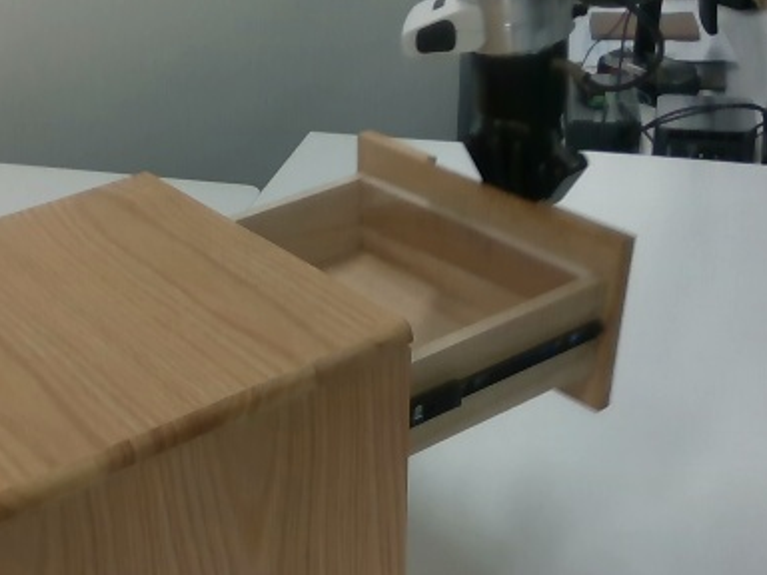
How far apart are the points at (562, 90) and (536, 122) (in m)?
0.031
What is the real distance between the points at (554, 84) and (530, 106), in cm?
2.4
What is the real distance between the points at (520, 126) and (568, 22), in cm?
9.2
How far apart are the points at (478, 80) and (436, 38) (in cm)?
5.2
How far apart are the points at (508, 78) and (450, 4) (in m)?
0.072
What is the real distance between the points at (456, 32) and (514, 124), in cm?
10.0
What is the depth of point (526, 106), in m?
0.961
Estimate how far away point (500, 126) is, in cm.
101.6
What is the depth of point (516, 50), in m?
0.929
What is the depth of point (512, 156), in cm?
102.0
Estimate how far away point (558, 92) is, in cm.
96.3
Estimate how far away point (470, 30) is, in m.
0.933
